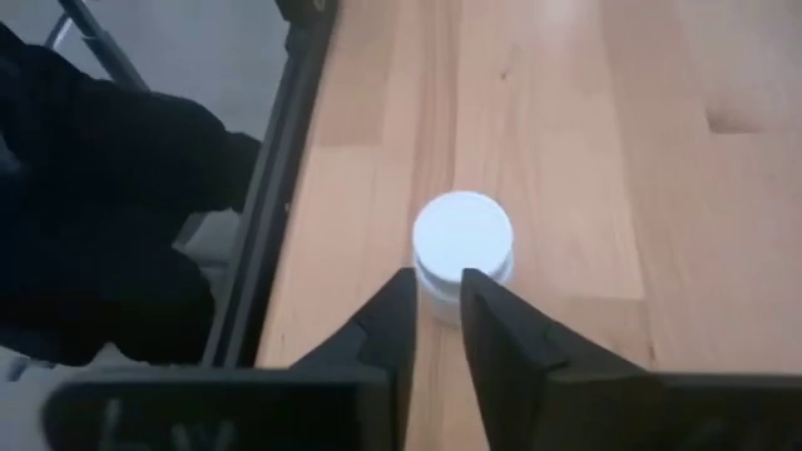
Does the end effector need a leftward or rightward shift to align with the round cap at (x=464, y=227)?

Right.

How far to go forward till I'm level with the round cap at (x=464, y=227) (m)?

About 0.040m.

